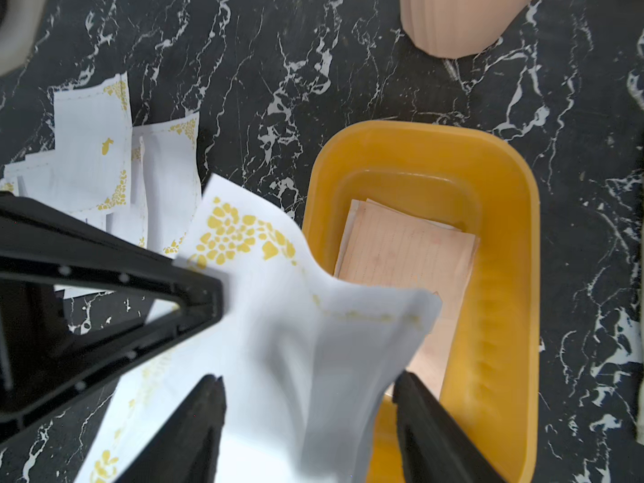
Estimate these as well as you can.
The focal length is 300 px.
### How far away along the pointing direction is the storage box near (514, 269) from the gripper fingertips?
Around 12.1 cm forward.

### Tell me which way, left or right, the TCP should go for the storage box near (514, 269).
The storage box near (514, 269)? right.

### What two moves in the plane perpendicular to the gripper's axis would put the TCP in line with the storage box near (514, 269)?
You'd move 14.8 cm right and 4.4 cm down.

